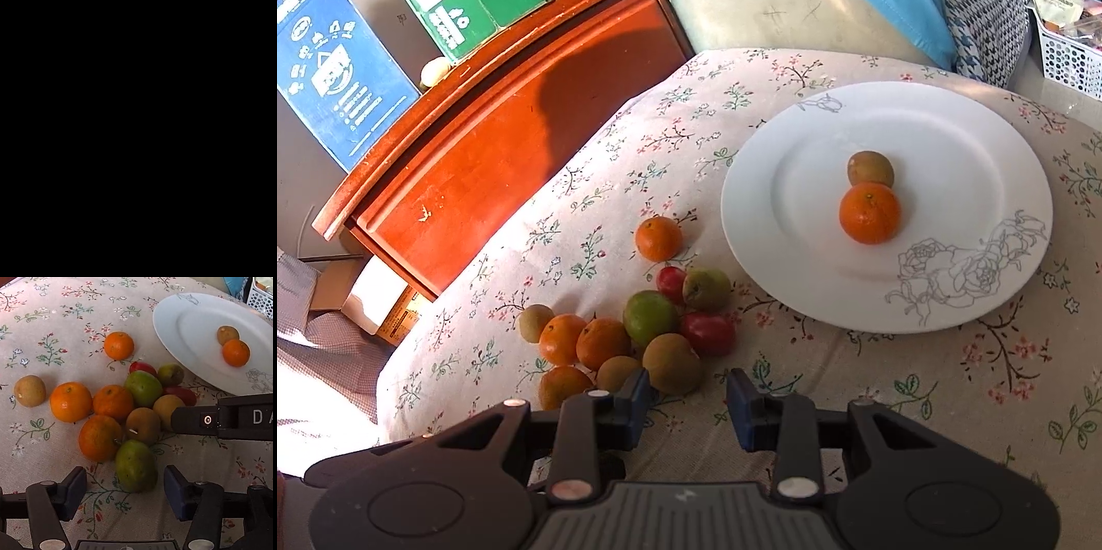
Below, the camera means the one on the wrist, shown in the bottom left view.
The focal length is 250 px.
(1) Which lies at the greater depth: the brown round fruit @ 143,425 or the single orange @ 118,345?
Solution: It's the single orange.
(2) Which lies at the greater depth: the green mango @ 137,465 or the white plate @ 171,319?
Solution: It's the white plate.
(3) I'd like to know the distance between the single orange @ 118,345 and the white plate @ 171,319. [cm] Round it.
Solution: Approximately 10 cm.
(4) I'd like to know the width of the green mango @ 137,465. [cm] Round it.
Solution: Somewhere near 3 cm.
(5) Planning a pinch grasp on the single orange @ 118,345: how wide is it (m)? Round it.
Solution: My estimate is 0.03 m.
